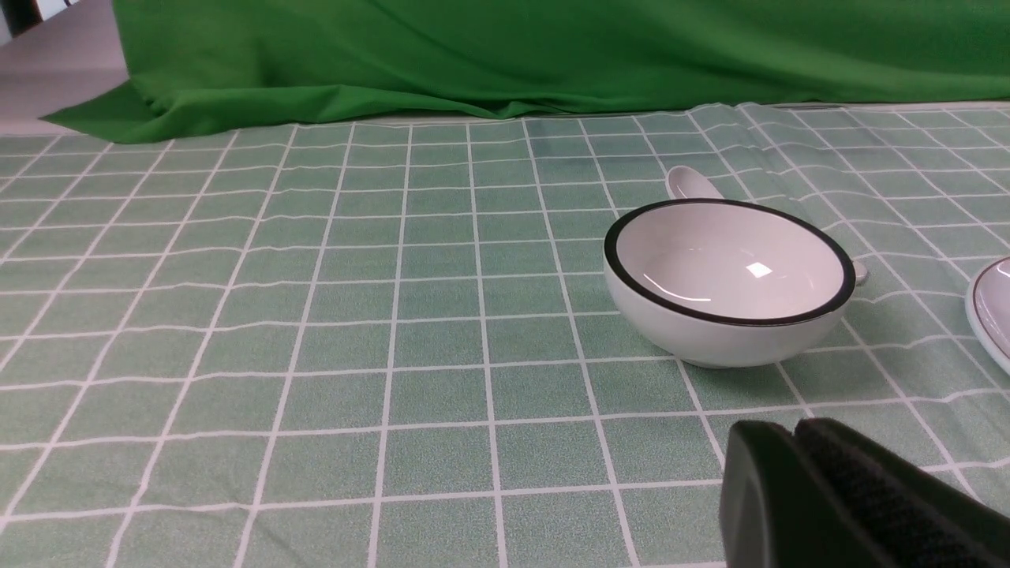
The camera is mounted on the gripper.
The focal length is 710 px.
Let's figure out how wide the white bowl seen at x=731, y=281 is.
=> Best guess: 11.0 cm.
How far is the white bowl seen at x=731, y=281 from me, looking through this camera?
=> Somewhere near 36.8 cm.
